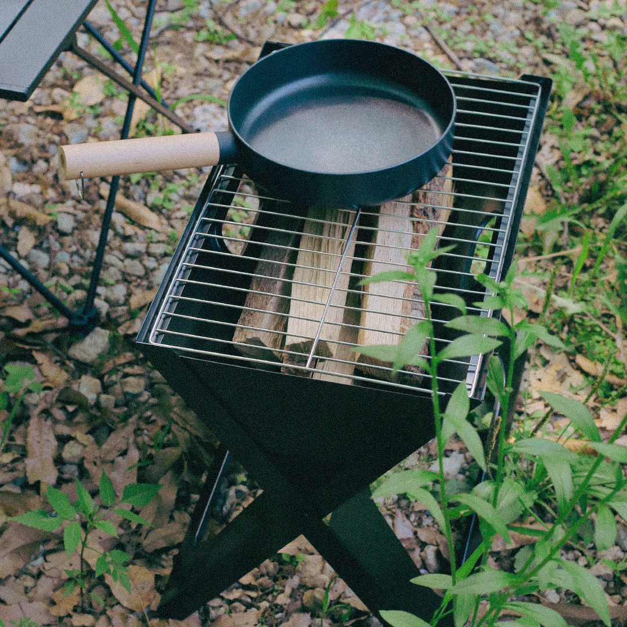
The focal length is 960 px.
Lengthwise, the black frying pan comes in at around 435 millimetres.
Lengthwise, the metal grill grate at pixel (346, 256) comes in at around 457 millimetres.
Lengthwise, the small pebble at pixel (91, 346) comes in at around 66 millimetres.
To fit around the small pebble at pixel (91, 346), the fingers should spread 36 millimetres.
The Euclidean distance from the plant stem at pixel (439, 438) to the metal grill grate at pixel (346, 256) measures 243 millimetres.
